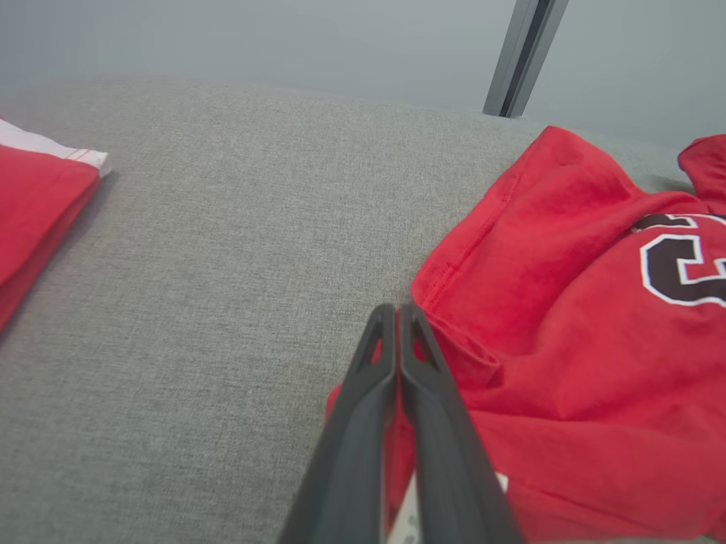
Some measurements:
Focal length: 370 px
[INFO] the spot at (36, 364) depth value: 157 mm
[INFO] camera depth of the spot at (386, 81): 595 mm
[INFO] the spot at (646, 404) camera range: 133 mm
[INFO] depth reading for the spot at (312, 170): 249 mm
